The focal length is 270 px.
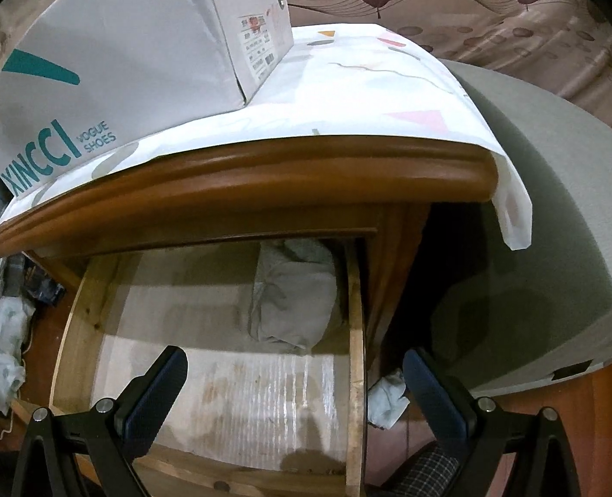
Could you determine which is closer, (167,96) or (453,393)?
(453,393)

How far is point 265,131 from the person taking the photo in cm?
9.0

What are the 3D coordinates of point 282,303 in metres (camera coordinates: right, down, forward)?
(-0.022, 0.050, 0.242)

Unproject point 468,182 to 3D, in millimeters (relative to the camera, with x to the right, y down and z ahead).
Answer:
(63, -27, 89)

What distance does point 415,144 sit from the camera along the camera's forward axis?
0.083m

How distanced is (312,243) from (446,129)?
0.214 meters

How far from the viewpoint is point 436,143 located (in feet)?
0.270

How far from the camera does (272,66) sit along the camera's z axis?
15.4 centimetres

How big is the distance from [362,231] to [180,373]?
0.426 feet

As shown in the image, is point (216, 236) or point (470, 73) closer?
point (216, 236)

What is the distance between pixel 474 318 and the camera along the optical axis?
0.804 feet

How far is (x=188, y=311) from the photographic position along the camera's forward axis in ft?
0.988

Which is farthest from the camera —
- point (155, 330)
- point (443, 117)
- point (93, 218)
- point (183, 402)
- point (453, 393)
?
point (155, 330)

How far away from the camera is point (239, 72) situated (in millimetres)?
104

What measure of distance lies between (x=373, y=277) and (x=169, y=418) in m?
0.263

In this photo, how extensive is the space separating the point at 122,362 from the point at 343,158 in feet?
1.166

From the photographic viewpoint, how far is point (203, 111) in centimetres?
11.3

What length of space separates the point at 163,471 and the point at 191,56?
27.6 cm

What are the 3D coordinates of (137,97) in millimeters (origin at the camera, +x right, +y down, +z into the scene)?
(-84, -80, 101)

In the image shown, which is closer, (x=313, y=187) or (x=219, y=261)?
(x=313, y=187)

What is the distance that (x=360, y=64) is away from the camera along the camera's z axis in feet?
0.478

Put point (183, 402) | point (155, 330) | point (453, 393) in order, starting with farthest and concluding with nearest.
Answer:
1. point (155, 330)
2. point (183, 402)
3. point (453, 393)

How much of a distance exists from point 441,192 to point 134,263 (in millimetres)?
420
